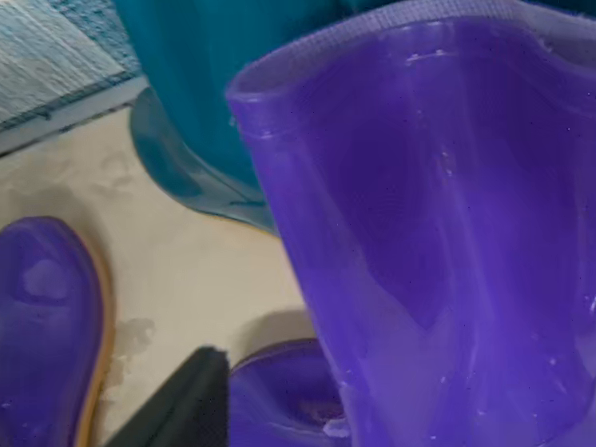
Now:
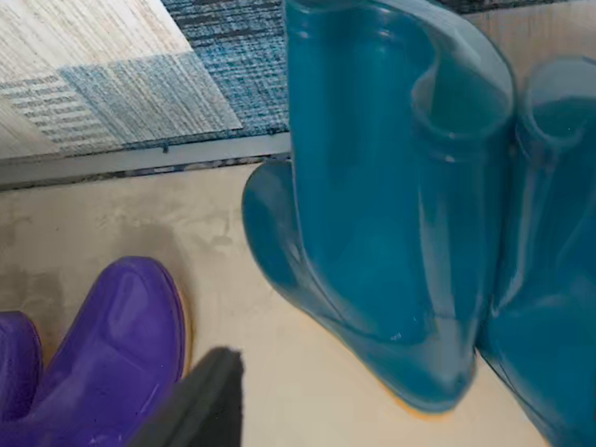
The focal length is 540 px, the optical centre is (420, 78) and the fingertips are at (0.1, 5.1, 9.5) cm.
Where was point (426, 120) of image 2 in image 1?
out of view
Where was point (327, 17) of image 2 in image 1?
out of view
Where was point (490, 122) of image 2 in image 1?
out of view
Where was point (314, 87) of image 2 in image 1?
out of view
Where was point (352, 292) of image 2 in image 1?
[237, 155]
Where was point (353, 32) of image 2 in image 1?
out of view
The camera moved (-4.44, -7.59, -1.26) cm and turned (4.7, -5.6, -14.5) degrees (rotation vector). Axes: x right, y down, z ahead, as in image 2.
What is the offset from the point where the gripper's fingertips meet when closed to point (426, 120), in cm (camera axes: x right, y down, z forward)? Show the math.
In image 1: out of view, so can't triangulate
Estimated depth ~ 21.0 cm
Right of the camera = (x - centre x) * depth / focal length = (426 - 420) * 21.0 / 540 = 0.2 cm
Down from the camera = (y - centre y) * depth / focal length = (120 - 78) * 21.0 / 540 = 1.6 cm
Offset = (right, down, depth) - fingertips = (0.2, 1.6, 21.0) - (0.1, 5.1, 9.5) = (0.1, -3.5, 11.5) cm
Is that point where the fingertips would close? no
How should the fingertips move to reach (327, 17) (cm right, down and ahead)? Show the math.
In image 1: out of view, so can't triangulate
Estimated depth ~ 26.0 cm
Right of the camera ~ -4.5 cm
Down from the camera ~ -2.7 cm
Offset = (right, down, depth) - fingertips = (-4.5, -2.7, 26.0) - (0.1, 5.1, 9.5) = (-4.6, -7.8, 16.5) cm
Is that point where the fingertips would close? no
